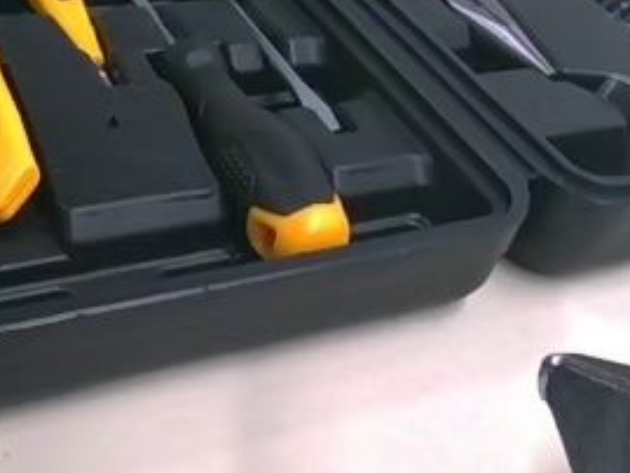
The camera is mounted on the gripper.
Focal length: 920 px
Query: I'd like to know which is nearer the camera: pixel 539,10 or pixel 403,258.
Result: pixel 403,258
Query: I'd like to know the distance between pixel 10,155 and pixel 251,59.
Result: 8.6 centimetres
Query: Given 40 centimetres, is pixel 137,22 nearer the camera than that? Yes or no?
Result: yes
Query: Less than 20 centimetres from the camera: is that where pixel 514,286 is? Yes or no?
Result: no
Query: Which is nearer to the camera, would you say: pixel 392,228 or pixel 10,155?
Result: pixel 10,155
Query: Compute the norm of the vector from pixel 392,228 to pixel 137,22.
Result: 9.7 centimetres
